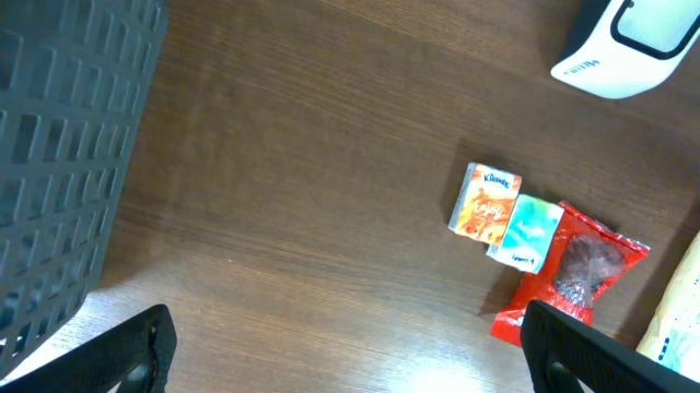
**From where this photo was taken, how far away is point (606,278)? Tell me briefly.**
0.382 m or so.

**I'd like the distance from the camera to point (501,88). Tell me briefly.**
Its depth is about 0.378 m.

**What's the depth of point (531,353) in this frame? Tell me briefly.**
Maybe 0.091 m.

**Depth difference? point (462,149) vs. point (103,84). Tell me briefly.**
Just about 0.120 m.

